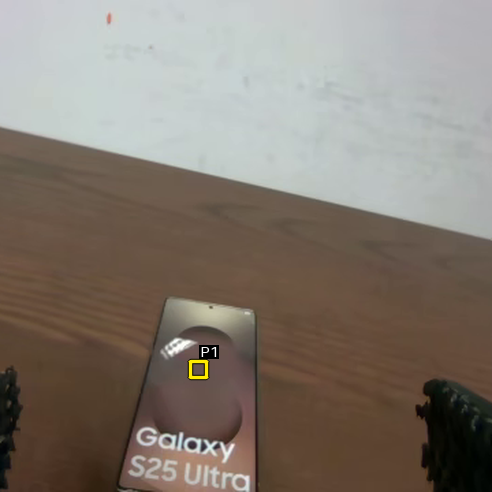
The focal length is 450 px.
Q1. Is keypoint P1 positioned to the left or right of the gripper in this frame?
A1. left

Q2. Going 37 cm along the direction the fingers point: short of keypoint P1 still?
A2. nope

